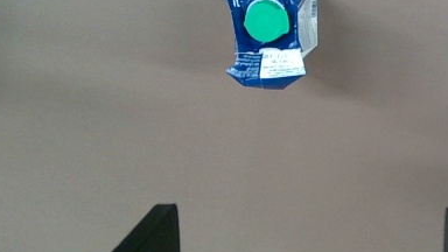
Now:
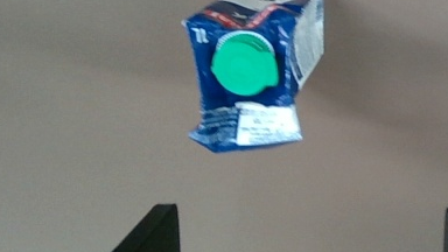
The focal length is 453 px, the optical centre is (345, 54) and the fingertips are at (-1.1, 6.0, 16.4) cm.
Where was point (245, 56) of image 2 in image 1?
[267, 13]
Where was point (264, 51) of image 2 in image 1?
[280, 9]
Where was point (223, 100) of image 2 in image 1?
[251, 47]
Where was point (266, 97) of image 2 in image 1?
[281, 43]
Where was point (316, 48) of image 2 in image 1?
[312, 37]
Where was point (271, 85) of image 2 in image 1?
[285, 33]
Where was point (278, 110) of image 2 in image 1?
[289, 52]
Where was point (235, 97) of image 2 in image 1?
[259, 44]
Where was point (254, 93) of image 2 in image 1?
[273, 40]
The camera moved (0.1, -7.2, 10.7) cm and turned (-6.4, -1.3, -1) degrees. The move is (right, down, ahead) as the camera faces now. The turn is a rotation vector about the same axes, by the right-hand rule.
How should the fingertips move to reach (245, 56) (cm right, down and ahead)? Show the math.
Same point in image 1: (267, 13)
Lens distortion: small
Without the rotation = (267, 13) rotated by (6.4, 1.3, 1) degrees = (278, -40)
Parallax in y = -40 − 56 = -96 px
Pixels from centre = -40 − 54 = -94 px
Depth = (focal length × move down − pixels from centre × move ahead) / parallax = (453 × (-7.2) − (-94) × 10.7) / (-96) = (-3261.6 − (-1005.8)) / (-96) = -2255.8 / (-96) = 23.5 cm
Right of the camera = (x − centre x) × depth / focal length = (245 − 345) × 23.5 / 453 = -5.2 cm
Down from the camera = (y − centre y) × depth / focal length = (56 − 54) × 23.5 / 453 = 0.1 cm
From the fingertips = (right, down, depth) − fingertips = (-5.2, 0.1, 23.5) − (-1.1, 6.0, 16.4) = (-4.1, -5.9, 7.1) cm
Would the fingertips close on that exact spot? no
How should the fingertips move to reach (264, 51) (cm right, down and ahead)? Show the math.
Same point in image 1: (280, 9)
Lens distortion: small
Without the rotation = (280, 9) rotated by (6.4, 1.3, 1) degrees = (291, -44)
Parallax in y = -44 − 51 = -95 px
Pixels from centre = -44 − 54 = -98 px
Depth = (focal length × move down − pixels from centre × move ahead) / parallax = (453 × (-7.2) − (-98) × 10.7) / (-95) = (-3261.6 − (-1048.6)) / (-95) = -2213 / (-95) = 23.3 cm
Right of the camera = (x − centre x) × depth / focal length = (264 − 345) × 23.3 / 453 = -4.2 cm
Down from the camera = (y − centre y) × depth / focal length = (51 − 54) × 23.3 / 453 = -0.2 cm
From the fingertips = (right, down, depth) − fingertips = (-4.2, -0.2, 23.3) − (-1.1, 6.0, 16.4) = (-3.1, -6.2, 6.9) cm
Would the fingertips close on that exact spot? no
